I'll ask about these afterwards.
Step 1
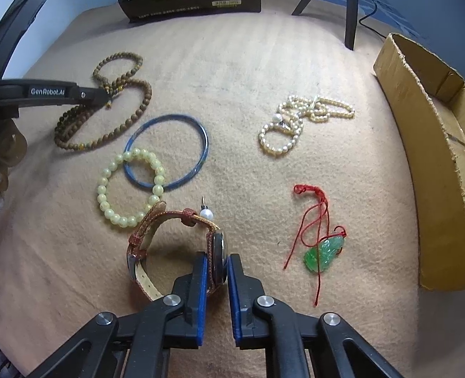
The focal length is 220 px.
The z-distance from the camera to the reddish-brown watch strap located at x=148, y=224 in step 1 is 0.122 m.
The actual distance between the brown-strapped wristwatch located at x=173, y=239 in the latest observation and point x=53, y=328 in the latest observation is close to 0.144 m.
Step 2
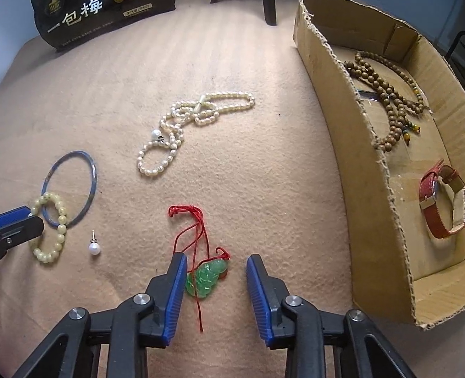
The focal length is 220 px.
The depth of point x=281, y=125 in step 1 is 0.169 m.
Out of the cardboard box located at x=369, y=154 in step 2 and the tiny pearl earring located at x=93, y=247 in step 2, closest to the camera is the cardboard box.
